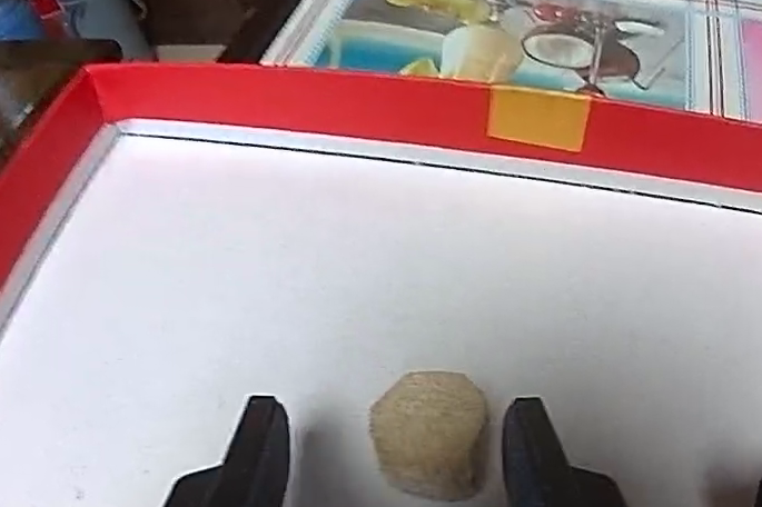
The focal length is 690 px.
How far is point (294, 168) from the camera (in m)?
0.191
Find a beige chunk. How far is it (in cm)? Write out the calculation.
Position in the image: (431, 416)
Endpoints: (428, 371), (428, 497)
Span in the image = 497 − 371 = 126 px
Actual span ≈ 2.5 cm
Depth = focal length × actual span / span in the image = 690 × 2.5 / 126 = 13.7 cm
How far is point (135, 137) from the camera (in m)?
0.207
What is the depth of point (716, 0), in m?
0.237
